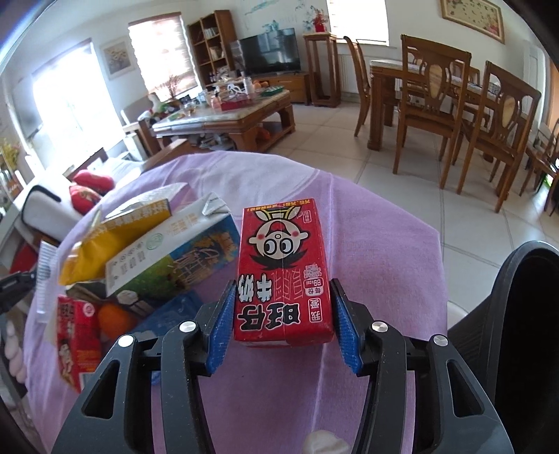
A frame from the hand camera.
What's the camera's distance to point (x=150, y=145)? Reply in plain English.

Measured from the camera, point (x=150, y=145) is 230.6 centimeters away.

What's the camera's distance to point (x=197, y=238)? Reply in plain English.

Measured from the camera, point (x=197, y=238) is 13.6 centimeters away.

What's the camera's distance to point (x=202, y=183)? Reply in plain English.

Measured from the camera, point (x=202, y=183) is 28.0 centimeters away.

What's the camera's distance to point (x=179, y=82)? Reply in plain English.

Measured from the camera, point (x=179, y=82) is 290.7 centimeters away.

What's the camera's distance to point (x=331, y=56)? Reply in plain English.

Measured from the camera, point (x=331, y=56) is 209.1 centimeters away.

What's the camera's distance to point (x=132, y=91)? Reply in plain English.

Measured from the camera, point (x=132, y=91) is 227.5 centimeters away.

